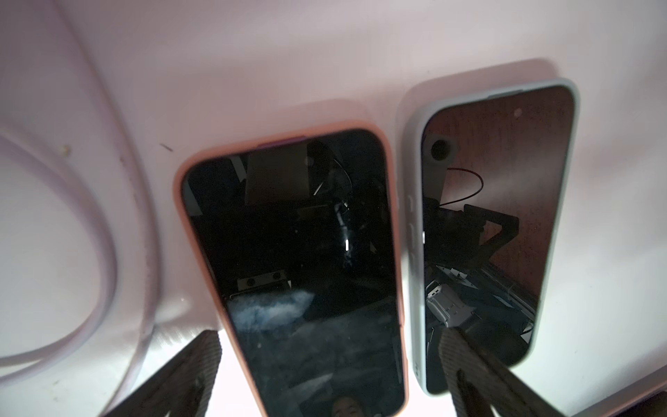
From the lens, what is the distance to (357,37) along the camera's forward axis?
8.0cm

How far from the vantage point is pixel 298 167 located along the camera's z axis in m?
0.086

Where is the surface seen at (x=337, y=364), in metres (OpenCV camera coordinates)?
(0.003, 0.074, 0.116)

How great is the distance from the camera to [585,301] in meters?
0.155

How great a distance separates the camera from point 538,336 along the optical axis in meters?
0.156

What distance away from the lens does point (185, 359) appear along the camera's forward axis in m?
0.075

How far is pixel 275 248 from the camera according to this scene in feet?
0.305

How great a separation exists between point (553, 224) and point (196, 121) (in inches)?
6.48

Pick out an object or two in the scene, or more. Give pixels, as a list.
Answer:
- white cable (109, 259)

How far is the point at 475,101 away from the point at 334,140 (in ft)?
0.177

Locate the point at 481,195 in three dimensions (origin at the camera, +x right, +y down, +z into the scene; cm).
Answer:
(6.6, -0.5, 10.2)

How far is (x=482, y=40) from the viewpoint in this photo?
89mm

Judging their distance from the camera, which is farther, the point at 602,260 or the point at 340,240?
the point at 602,260

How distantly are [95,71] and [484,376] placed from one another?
144 mm

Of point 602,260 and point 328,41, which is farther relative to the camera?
point 602,260

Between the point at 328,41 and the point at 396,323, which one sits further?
the point at 396,323

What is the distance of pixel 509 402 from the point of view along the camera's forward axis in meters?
0.061

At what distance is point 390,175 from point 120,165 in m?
0.095
